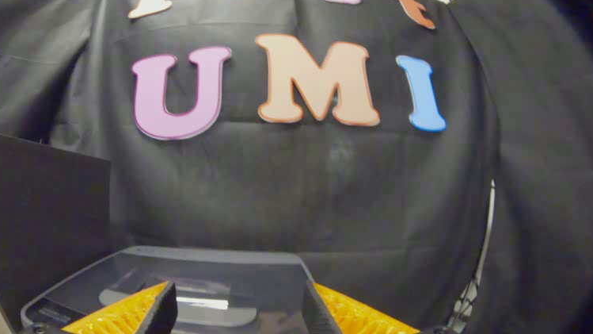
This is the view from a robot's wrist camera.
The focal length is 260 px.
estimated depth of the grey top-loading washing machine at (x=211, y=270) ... 36.8 centimeters.
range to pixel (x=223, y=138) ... 62.2 centimeters.
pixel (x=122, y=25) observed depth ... 62.0 centimeters.
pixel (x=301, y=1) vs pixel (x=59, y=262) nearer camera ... Pixel (x=59, y=262).
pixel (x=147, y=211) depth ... 60.7 centimeters.
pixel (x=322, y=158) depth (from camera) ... 64.9 centimeters.
